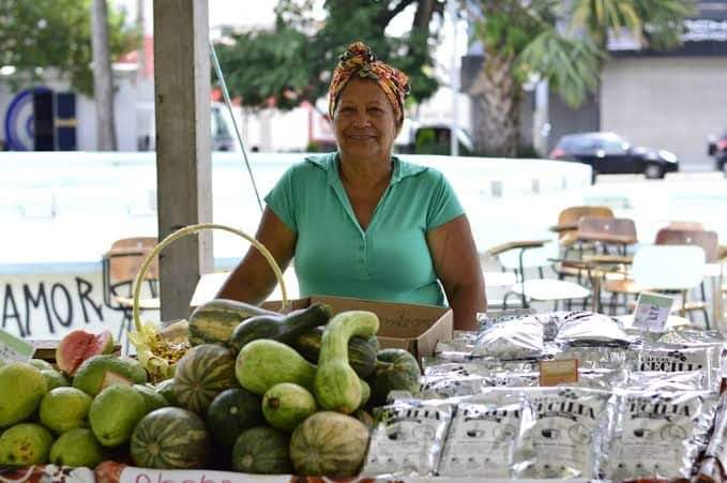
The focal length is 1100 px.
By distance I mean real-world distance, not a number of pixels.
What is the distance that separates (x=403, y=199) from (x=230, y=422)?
4.01ft

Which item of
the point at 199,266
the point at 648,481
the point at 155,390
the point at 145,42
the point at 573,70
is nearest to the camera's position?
the point at 648,481

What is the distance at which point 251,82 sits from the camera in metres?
18.0

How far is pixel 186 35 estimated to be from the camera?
3828mm

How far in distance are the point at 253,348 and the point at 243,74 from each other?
16.6 metres

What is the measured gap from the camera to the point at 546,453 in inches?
69.4

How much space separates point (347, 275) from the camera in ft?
9.53

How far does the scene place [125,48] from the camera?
27766mm

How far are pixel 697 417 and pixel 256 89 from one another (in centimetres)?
1682

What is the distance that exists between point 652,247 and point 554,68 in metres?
8.86

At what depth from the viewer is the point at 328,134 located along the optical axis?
2986 centimetres

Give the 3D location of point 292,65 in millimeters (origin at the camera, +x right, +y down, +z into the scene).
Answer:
(-1122, -2788, 17391)

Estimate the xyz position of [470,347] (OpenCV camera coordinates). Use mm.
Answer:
(224, 222, 2293)

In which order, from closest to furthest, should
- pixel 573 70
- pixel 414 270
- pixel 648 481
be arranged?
pixel 648 481 → pixel 414 270 → pixel 573 70

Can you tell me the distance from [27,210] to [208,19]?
461cm

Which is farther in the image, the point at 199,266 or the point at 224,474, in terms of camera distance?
the point at 199,266

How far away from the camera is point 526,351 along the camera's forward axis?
2229 millimetres

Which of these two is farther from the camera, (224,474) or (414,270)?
(414,270)

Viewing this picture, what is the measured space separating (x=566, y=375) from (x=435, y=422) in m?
0.30

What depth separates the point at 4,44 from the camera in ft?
82.5

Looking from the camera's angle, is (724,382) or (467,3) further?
(467,3)

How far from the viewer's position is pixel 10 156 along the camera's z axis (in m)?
11.8

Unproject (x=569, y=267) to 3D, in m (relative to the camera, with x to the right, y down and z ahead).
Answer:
(1.54, 0.19, 8.18)
